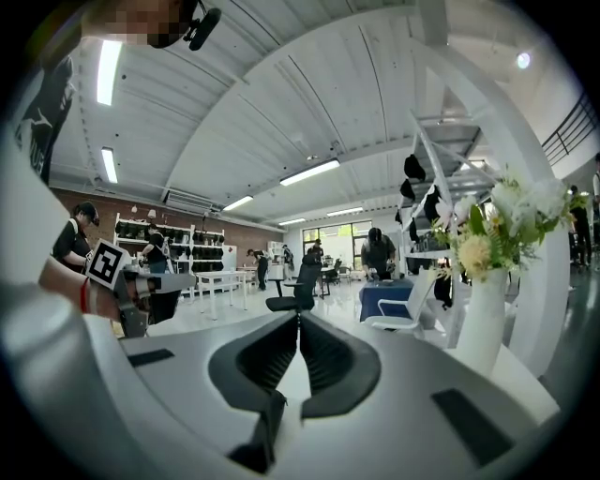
checking depth order, pixel [195, 315] or pixel [323, 230] nearer the camera?
A) pixel [195, 315]
B) pixel [323, 230]
Answer: A)
Pixel [333, 179] — depth?
A) 7.14 meters
B) 3.43 meters
Answer: B)
Work out which of pixel [381, 163] and pixel [348, 291] is closer to the camera.
A) pixel [381, 163]
B) pixel [348, 291]
Answer: A)
Not the pixel distance, the real one: how far is pixel [381, 163] from pixel [195, 315]?
A) 10.75 meters
B) 5.02 meters
C) 1.09 meters
D) 2.34 meters
Answer: B)
